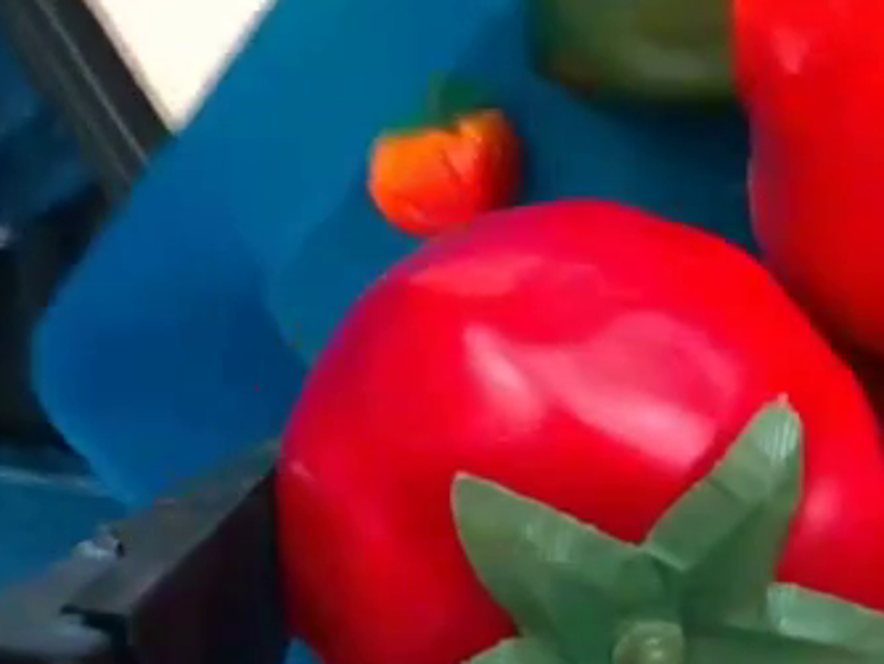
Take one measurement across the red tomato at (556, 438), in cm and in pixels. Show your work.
Real size: about 5.7 cm
Opposite edges: (279, 487), (855, 386)
Apparent size = sqrt((855 - 279)^2 + (487 - 386)^2) = 585 px
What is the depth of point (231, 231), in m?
0.178
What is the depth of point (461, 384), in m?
0.075
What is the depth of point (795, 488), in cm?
7.1
